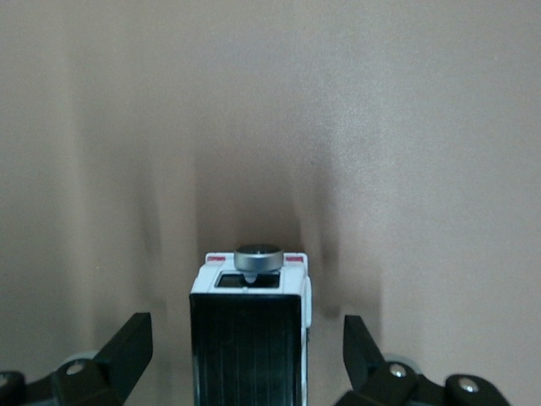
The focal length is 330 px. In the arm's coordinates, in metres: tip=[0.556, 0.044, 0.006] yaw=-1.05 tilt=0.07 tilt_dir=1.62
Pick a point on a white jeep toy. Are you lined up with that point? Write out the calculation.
White jeep toy: pixel (251, 342)
Spot straight below the gripper: (251, 323)
Error right in the picture ≈ 0.005 m
Error up in the picture ≈ 0.010 m, after correcting for the viewing angle (in raw pixels, the point is below the landing spot)
Picture right, in the arm's axes = (cos(yaw), sin(yaw)) = (cos(-1.05), sin(-1.05)) = (0.498, -0.867)
Picture up, in the arm's axes = (-sin(yaw), cos(yaw)) = (0.867, 0.498)
Move = error right × picture right + error up × picture up = 0.005 × (0.498, -0.867) + 0.010 × (0.867, 0.498) = (0.011, 0.001) m
Goal = tip + move = (0.556, 0.044) + (0.011, 0.001) = (0.567, 0.045) m
Length of the move = √(0.011² + 0.001²) = 0.011 m
Lined up (within 0.02 m)? 0.011 < 0.02, so yes
